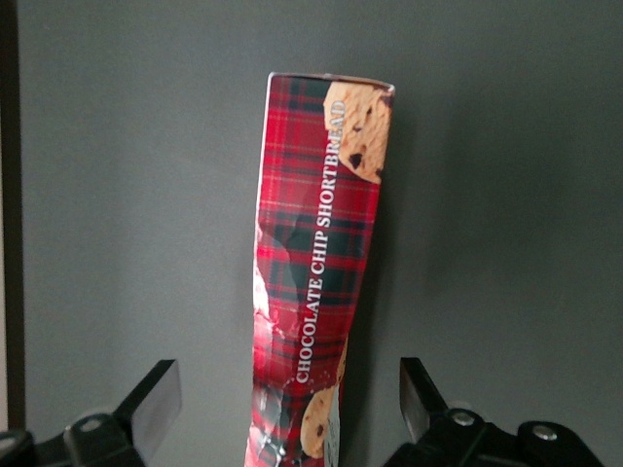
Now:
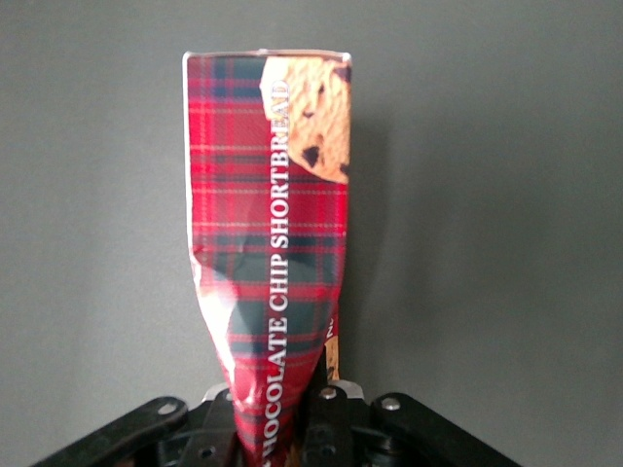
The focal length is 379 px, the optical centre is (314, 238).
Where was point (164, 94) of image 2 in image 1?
[165, 101]
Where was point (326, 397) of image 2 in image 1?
on the gripper
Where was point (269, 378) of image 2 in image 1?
moved
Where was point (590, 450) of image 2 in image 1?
[546, 385]
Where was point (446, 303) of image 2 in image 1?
[419, 267]
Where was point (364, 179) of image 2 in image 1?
hidden
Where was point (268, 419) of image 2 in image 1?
moved
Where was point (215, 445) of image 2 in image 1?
on the gripper
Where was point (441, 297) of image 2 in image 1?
[414, 262]
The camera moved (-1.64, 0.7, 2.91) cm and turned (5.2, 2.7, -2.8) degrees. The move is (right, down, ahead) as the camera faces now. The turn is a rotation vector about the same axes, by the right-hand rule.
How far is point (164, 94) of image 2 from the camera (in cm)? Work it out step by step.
In image 1: (165, 101)
Lens distortion: small
Without the rotation = (165, 101) rotated by (-5.2, -2.7, 2.8) degrees = (155, 129)
Shift in y = 129 - 94 = 35 px
Pixels from centre = 129 - 238 = -109 px
Depth = (focal length × move down - pixels from centre × move ahead) / shift = (379 × 0.7 - (-109) × 2.91) / 35 = (265.3 - (-317.19)) / 35 = 582.49 / 35 = 16.6 cm
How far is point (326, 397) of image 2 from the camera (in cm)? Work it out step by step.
In image 1: it moves with the camera, so can't triangulate
Depth by eye ≈ 11.3 cm
